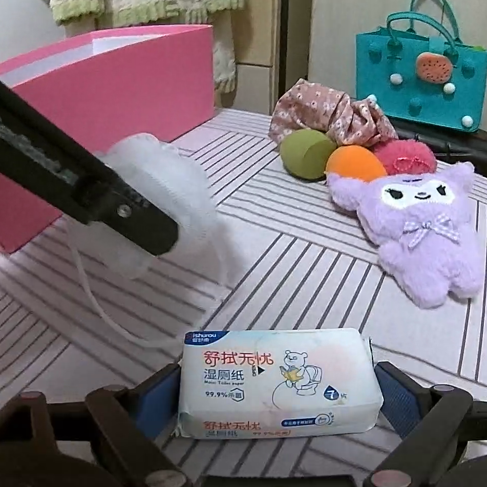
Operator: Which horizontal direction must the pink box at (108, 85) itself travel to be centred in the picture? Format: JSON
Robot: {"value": "right"}
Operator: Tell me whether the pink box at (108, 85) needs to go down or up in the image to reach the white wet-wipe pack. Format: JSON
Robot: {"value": "down"}
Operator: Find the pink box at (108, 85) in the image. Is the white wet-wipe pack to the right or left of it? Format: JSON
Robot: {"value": "right"}
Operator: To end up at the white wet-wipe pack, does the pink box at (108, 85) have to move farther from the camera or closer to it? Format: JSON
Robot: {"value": "closer"}
